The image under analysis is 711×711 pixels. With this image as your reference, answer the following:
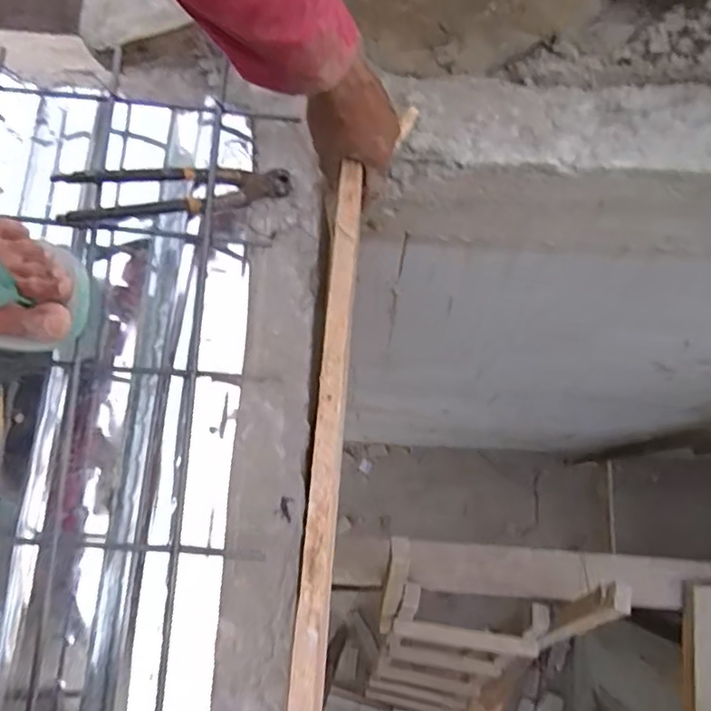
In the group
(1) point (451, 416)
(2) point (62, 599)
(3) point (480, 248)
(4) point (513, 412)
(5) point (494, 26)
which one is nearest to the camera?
(2) point (62, 599)

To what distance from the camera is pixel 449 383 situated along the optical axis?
5.478ft

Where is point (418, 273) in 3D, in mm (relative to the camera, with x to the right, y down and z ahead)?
(101, -130, 932)

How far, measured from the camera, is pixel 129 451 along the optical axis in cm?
55.4

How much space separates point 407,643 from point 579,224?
152.4cm

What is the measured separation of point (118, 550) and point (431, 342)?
0.928 metres

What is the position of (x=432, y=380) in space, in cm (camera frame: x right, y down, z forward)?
(22.3, 7.3, 169.2)

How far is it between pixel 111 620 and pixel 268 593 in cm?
13.7

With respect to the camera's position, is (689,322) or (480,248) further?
(689,322)

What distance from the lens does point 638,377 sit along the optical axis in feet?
4.641

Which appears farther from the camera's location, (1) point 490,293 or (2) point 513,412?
(2) point 513,412

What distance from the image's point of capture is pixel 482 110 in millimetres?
635

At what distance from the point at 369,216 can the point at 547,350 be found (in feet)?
2.236

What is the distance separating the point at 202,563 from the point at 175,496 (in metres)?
0.472

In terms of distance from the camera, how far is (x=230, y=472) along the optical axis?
0.550m

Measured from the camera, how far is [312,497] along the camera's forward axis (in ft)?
1.572

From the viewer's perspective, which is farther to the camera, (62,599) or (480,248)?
(480,248)

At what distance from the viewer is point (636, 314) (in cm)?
105.4

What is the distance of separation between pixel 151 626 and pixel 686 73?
2.491 feet

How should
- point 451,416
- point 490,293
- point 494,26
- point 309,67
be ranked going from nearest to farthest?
point 309,67 < point 494,26 < point 490,293 < point 451,416

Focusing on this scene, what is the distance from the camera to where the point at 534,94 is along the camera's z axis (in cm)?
64.1

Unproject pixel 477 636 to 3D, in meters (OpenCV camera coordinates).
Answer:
(0.303, 0.695, 1.451)

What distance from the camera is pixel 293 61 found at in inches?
16.51
